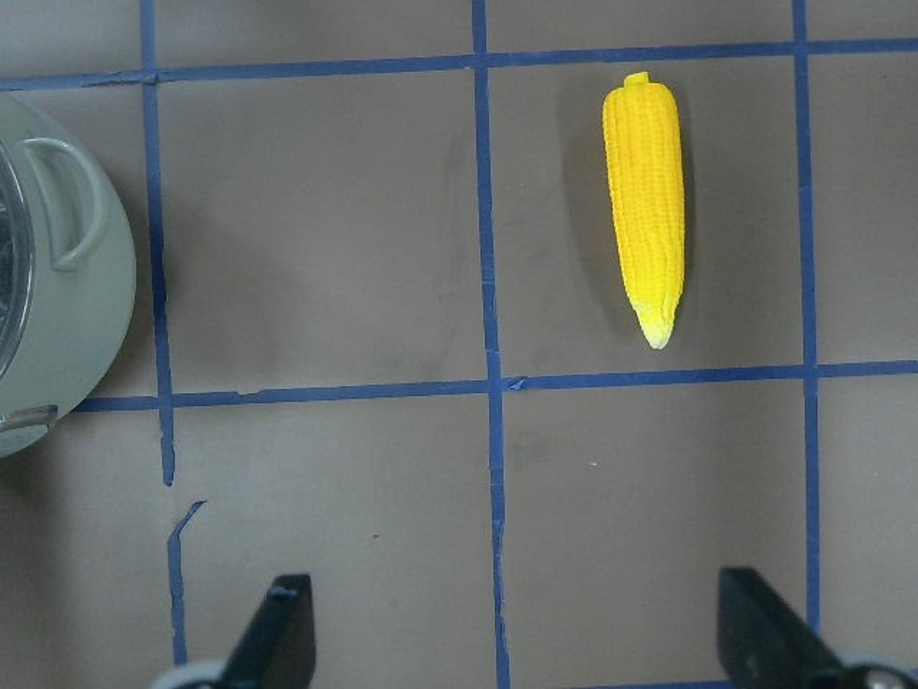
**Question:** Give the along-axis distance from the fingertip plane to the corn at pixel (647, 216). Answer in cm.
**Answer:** ~30.1 centimeters.

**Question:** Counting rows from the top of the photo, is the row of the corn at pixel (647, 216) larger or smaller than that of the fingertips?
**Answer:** Smaller.

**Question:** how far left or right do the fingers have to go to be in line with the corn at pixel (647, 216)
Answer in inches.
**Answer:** 4.3 inches right.

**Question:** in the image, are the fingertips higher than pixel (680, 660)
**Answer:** Yes.

